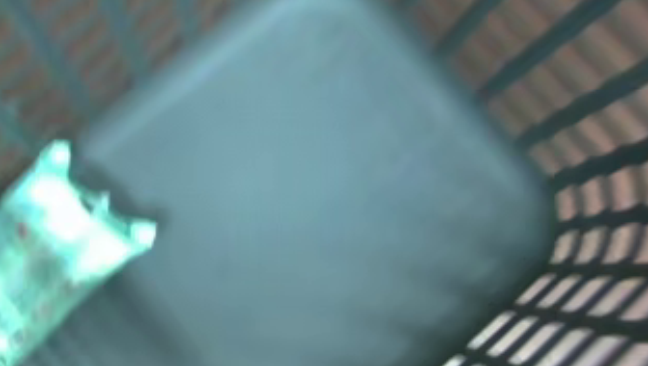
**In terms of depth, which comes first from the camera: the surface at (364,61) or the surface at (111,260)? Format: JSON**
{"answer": "surface at (111,260)"}

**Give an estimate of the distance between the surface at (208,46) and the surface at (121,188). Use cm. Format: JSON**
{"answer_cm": 9.9}

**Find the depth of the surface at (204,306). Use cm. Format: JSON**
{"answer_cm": 38.0}

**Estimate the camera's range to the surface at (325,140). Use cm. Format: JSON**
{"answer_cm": 40.7}

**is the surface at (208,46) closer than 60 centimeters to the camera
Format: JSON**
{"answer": true}

